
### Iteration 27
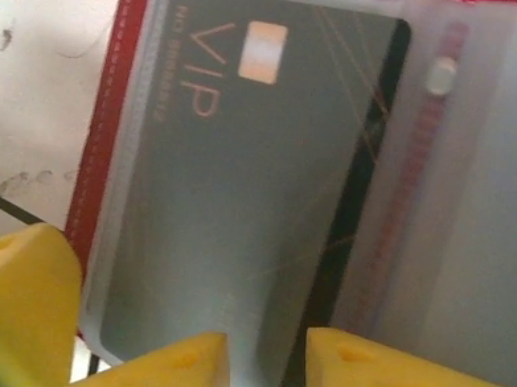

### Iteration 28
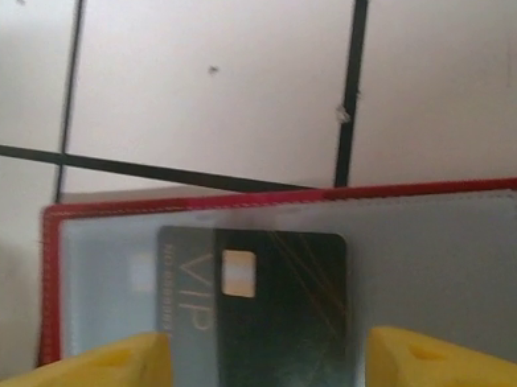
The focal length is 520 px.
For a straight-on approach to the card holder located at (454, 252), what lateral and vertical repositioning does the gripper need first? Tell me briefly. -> 4.2 cm right and 0.4 cm up to line up with the card holder located at (454, 252).
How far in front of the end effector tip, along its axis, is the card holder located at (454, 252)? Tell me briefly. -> Roughly 2.6 cm ahead of the tips.
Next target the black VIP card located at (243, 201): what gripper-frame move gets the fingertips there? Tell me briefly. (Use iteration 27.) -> Travel 0.4 cm left, 1.9 cm up and 2.2 cm forward.
